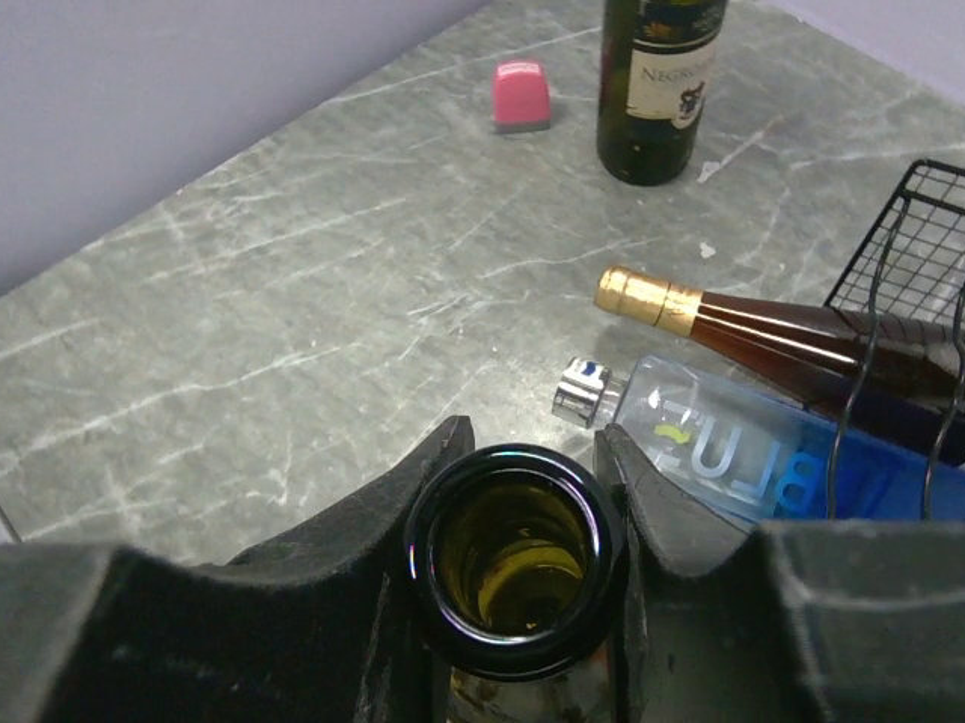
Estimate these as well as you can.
If the photo were flipped upside down, which of the dark bottle at (477,579) or the round silver cap at (584,380) would end up nearer the bottom edge? Format: JSON
Answer:
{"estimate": "the round silver cap"}
Would it be incorrect to say the dark bottle at (477,579) sits farther from the lens than the round silver cap at (584,380)? Format: JSON
Answer:
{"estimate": "yes"}
If a flash went off at the camera, which object would its light reach last, the round silver cap at (584,380) or the dark bottle at (477,579)? Format: JSON
Answer:
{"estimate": "the round silver cap"}
